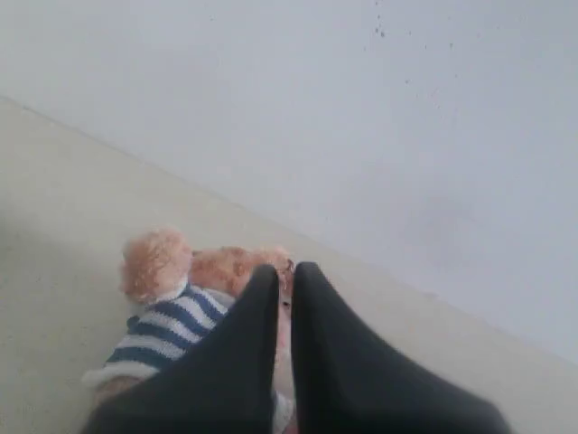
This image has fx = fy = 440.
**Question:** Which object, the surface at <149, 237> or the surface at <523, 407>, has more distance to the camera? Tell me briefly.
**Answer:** Farther: the surface at <523, 407>

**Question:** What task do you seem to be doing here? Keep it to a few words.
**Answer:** Reaching for a stuffed toy

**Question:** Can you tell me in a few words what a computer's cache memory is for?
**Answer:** Quick access to frequently used data

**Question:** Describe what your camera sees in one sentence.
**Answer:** A fuzzy pinkish-brown plush toy in blue and white stripes lies on a beige surface near a plain pale wall, partly hidden behind dark gripper fingers.

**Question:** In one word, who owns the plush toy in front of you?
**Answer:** Unknown

